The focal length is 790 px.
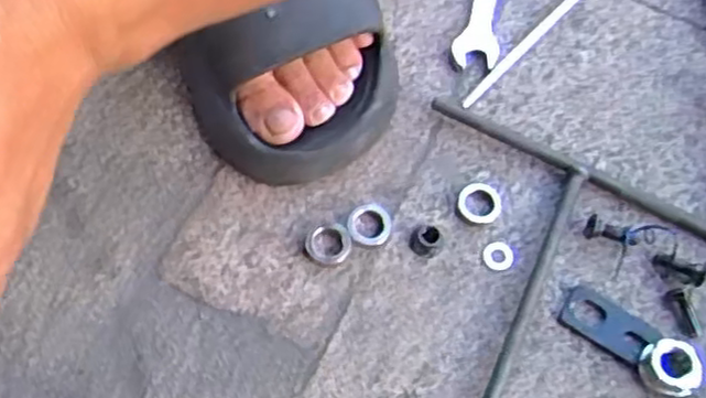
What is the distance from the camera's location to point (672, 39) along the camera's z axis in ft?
1.602

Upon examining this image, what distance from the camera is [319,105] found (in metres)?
0.428

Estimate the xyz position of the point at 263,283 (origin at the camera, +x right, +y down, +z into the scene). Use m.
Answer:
(-0.047, 0.045, 0.413)

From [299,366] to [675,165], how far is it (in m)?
0.242

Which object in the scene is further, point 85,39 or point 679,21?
point 679,21

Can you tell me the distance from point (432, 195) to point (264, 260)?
0.099m

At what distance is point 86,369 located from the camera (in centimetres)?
39.0

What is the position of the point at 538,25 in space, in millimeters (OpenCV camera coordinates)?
(110, -103, 481)

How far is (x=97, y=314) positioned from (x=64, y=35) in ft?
0.842

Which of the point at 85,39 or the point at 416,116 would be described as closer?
the point at 85,39

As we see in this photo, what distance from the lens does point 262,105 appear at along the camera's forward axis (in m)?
0.424

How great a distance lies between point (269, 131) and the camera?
1.388 feet

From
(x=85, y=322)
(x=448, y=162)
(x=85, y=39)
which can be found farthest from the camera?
(x=448, y=162)

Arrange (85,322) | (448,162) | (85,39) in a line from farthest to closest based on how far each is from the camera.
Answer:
(448,162), (85,322), (85,39)

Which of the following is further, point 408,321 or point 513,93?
point 513,93

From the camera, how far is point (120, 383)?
38.8 cm

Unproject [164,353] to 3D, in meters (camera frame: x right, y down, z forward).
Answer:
(-0.096, 0.079, 0.395)

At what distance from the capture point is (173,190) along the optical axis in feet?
1.413

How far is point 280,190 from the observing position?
0.434 metres

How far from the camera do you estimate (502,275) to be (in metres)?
0.424

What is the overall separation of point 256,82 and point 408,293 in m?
0.139

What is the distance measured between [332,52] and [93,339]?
198mm

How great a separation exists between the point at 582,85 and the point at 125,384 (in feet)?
1.007
